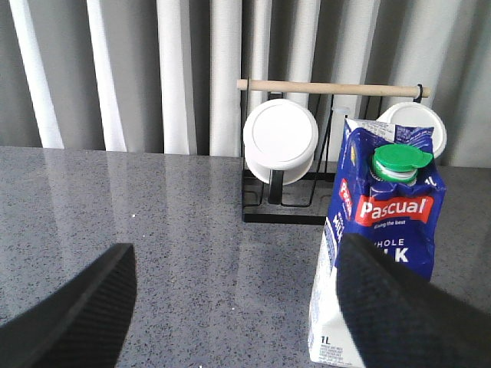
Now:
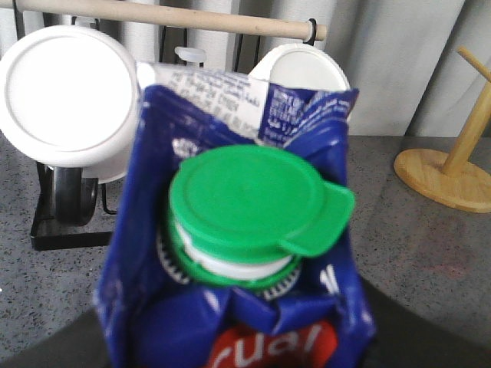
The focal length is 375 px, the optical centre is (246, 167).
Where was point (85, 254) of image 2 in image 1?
[271, 227]
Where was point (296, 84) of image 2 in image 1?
[407, 125]
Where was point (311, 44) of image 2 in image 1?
[419, 100]
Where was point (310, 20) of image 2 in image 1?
[418, 85]
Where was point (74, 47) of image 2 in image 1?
[284, 110]
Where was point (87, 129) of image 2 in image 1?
[289, 150]
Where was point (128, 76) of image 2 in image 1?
[310, 123]
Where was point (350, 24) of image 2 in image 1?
[456, 79]
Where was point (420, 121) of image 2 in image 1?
out of view
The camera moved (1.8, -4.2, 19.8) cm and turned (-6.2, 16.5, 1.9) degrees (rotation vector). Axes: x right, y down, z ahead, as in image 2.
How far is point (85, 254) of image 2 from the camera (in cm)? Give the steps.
In image 1: (271, 227)
Lens distortion: small
Corrected for the turn = (271, 227) rotated by (6.2, -16.5, -1.9) degrees = (163, 187)
Parallax in x = 163 - 85 = 78 px
Pixels from centre = 163 - 246 = -83 px
Depth = (focal length × move right - pixels from centre × move ahead) / parallax = (375 × 1.8 - (-83) × 19.8) / 78 = (675 - (-1643.4)) / 78 = 2318.4 / 78 = 29.7 cm
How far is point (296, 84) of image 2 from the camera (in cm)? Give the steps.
In image 1: (407, 125)
Lens distortion: small
Corrected for the turn = (407, 125) rotated by (6.2, -16.5, -1.9) degrees = (290, 84)
Parallax in x = 290 - 296 = -6 px, too small to triangulate
Depth by eye ≈ 25.5 cm
